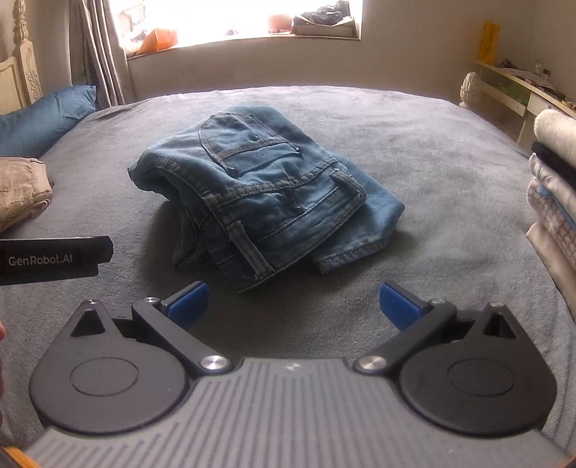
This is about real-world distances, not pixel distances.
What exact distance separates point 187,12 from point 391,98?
195.9cm

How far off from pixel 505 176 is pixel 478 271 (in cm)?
31.1

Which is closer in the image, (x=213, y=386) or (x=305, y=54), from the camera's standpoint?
(x=213, y=386)

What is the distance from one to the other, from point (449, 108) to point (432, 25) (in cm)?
87.7

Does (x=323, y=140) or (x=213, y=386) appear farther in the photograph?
(x=323, y=140)

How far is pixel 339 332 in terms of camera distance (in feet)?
0.75

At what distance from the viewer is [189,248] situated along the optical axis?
27.7 cm

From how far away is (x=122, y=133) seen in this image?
22.62 inches

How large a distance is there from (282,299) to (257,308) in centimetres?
2.7

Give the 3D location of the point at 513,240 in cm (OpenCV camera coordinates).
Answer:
(32.3, 2.8, 29.0)

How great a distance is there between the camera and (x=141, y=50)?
1.27 meters

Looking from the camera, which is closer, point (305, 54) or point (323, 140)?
point (323, 140)

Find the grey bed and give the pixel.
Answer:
(449, 187)

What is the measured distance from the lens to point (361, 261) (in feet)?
0.95

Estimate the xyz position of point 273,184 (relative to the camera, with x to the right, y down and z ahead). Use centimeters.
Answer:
(-1.9, -4.0, 28.4)

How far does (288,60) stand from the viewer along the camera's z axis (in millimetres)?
1303

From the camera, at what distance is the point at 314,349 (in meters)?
0.22

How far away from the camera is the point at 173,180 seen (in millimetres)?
259
